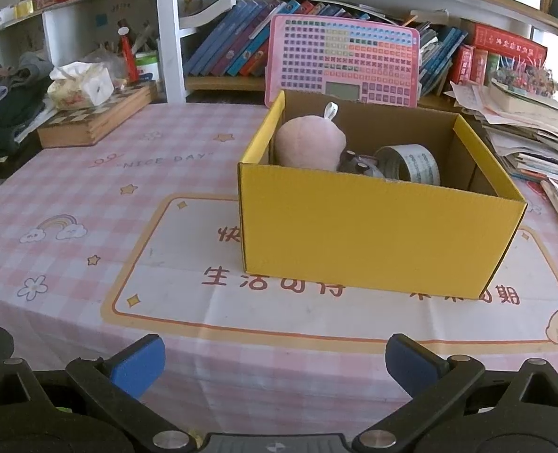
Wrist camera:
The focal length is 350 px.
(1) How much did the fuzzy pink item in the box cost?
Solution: The photo doesn't show its price, so I can't tell.
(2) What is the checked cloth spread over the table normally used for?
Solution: It is normally used to cover and protect a table and make it look nice.
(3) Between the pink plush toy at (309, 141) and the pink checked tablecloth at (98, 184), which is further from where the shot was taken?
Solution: pink checked tablecloth
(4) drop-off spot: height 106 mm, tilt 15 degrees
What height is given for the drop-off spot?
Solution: 106 mm
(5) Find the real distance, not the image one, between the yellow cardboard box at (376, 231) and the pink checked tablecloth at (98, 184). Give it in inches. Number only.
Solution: 15.9
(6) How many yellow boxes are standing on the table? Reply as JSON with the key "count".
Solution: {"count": 1}
